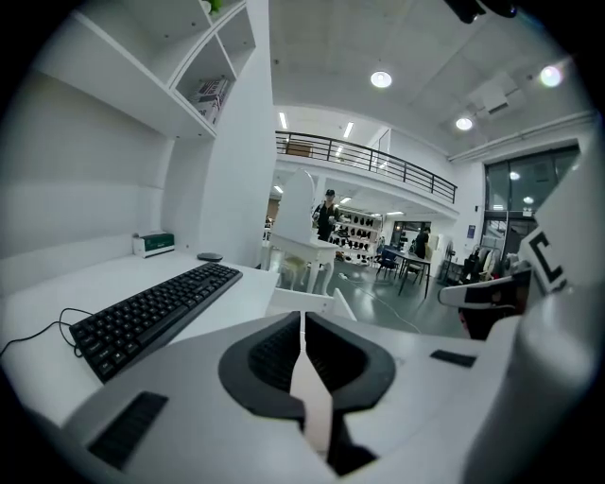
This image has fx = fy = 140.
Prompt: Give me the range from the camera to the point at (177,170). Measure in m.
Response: 0.47 m

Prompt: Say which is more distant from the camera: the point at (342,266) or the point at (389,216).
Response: the point at (389,216)

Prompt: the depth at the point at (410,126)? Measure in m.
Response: 3.26 m

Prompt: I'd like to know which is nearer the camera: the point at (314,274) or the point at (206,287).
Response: the point at (206,287)

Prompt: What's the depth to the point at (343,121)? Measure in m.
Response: 3.82 m

